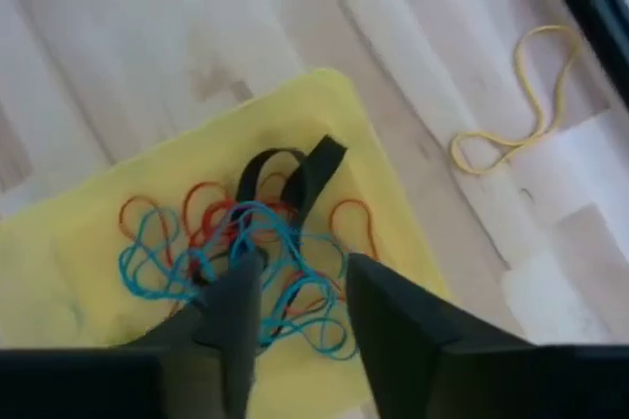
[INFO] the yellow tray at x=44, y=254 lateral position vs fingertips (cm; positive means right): -18.9
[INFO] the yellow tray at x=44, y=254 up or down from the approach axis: down
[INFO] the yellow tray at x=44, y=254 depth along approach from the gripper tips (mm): 166
